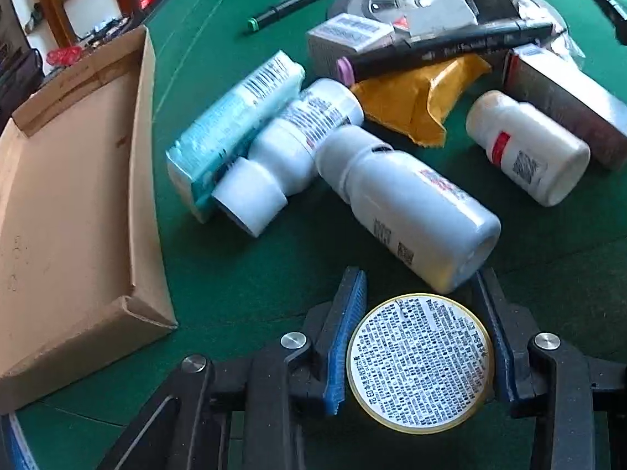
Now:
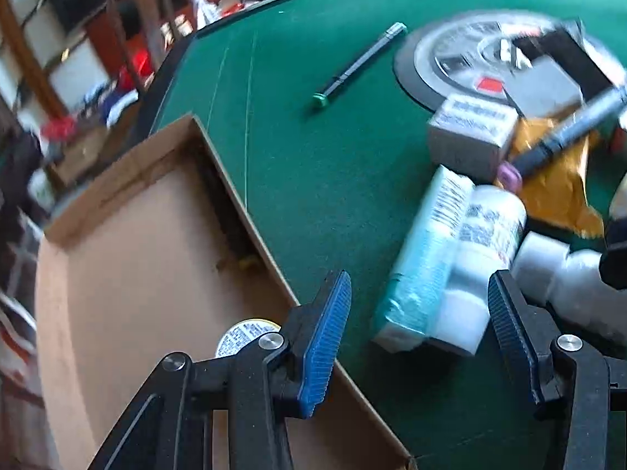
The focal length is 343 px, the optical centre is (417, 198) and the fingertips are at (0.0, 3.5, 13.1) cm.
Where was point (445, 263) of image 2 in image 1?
[238, 124]
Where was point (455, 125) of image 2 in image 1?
[328, 34]
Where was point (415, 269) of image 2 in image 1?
[207, 121]
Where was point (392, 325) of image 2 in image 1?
[170, 163]
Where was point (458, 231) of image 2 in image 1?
[266, 104]
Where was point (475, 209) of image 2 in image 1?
[304, 95]
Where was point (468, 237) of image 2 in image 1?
[284, 116]
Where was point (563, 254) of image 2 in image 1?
[368, 146]
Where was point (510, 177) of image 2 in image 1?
[342, 68]
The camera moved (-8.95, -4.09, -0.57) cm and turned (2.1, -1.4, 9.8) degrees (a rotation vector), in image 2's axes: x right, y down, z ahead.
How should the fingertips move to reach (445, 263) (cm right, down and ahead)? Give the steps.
In image 1: (238, 124)
Lens distortion: too large to triangulate
Depth by eye ≈ 13.9 cm
Right of the camera = (x - centre x) · depth / focal length = (445 - 417) · 13.9 / 343 = 1.1 cm
Down from the camera = (y - centre y) · depth / focal length = (263 - 198) · 13.9 / 343 = 2.6 cm
Offset = (right, down, depth) - fingertips = (1.1, 2.6, 13.9) - (0.0, 3.5, 13.1) = (1.1, -0.9, 0.8) cm
Between the fingers? maybe
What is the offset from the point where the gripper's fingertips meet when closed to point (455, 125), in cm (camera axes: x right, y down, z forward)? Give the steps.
In image 1: (328, 34)
Lens distortion: too large to triangulate
Depth by eye ≈ 20.1 cm
Right of the camera = (x - centre x) · depth / focal length = (455 - 417) · 20.1 / 343 = 2.2 cm
Down from the camera = (y - centre y) · depth / focal length = (125 - 198) · 20.1 / 343 = -4.3 cm
Offset = (right, down, depth) - fingertips = (2.2, -4.3, 20.1) - (0.0, 3.5, 13.1) = (2.2, -7.8, 7.0) cm
Between the fingers? no
